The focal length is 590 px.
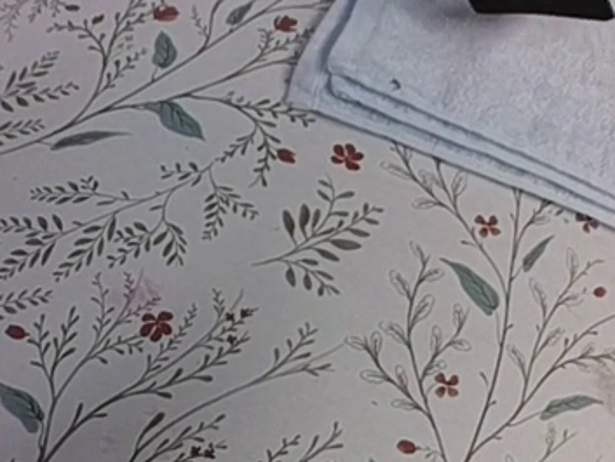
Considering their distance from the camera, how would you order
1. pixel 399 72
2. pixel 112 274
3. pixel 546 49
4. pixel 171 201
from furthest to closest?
pixel 546 49 > pixel 399 72 > pixel 171 201 > pixel 112 274

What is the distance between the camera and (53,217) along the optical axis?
0.266 meters

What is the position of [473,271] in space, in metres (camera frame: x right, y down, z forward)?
(0.079, 0.019, 0.276)

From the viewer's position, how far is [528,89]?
1.107ft

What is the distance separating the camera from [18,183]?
273 mm

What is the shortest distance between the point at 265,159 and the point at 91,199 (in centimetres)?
8.8

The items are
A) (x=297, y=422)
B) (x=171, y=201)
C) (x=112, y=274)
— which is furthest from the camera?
(x=171, y=201)

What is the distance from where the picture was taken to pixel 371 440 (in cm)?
23.1

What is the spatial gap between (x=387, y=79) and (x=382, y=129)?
0.035 m

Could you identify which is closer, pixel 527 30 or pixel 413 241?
pixel 413 241

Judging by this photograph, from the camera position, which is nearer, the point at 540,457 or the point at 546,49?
the point at 540,457

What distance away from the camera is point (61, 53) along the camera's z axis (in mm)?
320

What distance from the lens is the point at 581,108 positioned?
337 mm

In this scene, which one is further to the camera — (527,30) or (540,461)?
(527,30)

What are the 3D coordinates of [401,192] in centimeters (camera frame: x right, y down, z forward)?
(4.7, -1.9, 29.4)

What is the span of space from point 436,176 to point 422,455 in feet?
0.463

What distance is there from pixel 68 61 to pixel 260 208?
0.150m

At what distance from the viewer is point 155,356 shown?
239mm

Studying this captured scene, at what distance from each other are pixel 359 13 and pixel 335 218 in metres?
0.151

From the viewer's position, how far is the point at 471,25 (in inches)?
14.21

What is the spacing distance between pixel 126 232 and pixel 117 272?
2.1cm

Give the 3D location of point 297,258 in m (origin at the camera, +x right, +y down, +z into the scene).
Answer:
(-0.005, 0.013, 0.269)

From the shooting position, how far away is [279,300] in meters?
0.258
